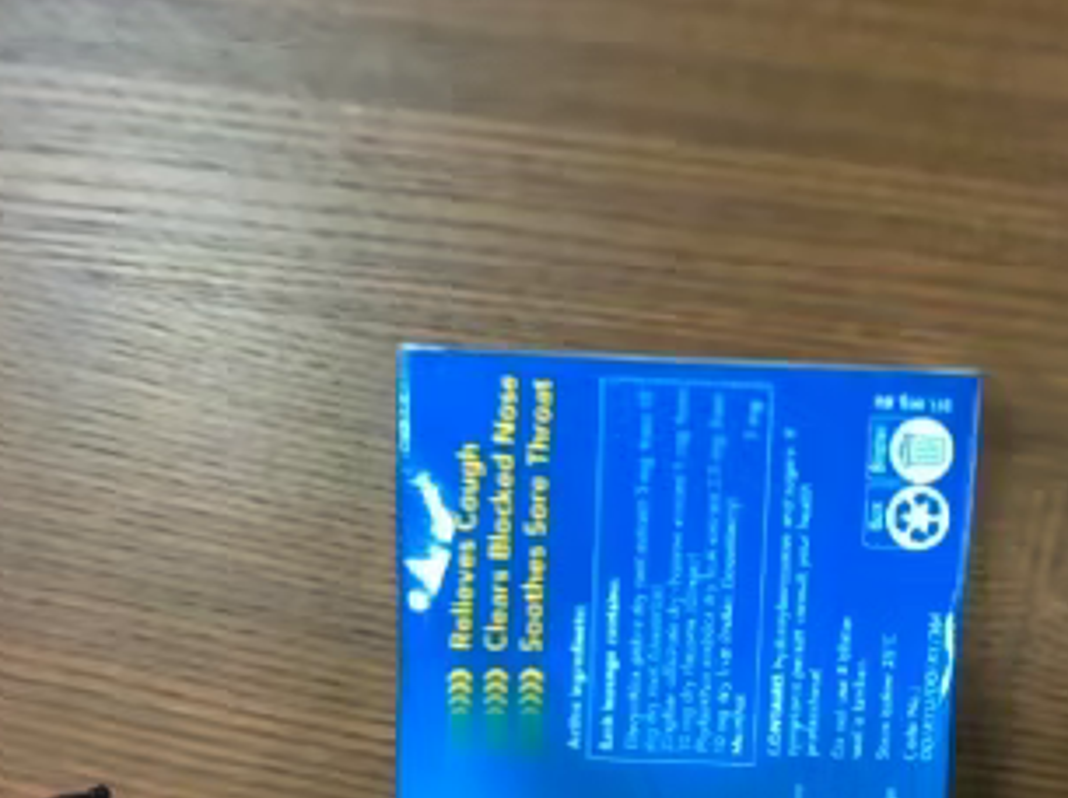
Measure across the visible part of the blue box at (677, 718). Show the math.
True size: about 7.7 cm
Opposite edges: (400, 712), (946, 724)
Apparent size = sqrt((946 - 400)^2 + (724 - 712)^2) = 546 px
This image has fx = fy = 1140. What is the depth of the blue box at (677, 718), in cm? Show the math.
Depth = focal length * true size / apparent size = 1140 * 7.7 / 546 = 16.1 cm
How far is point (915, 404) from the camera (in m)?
0.158
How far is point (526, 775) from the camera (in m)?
0.160
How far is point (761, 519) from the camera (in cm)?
15.9
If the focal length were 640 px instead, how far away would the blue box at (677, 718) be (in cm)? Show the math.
Depth = focal length * true size / apparent size = 640 * 7.7 / 546 = 9.0 cm
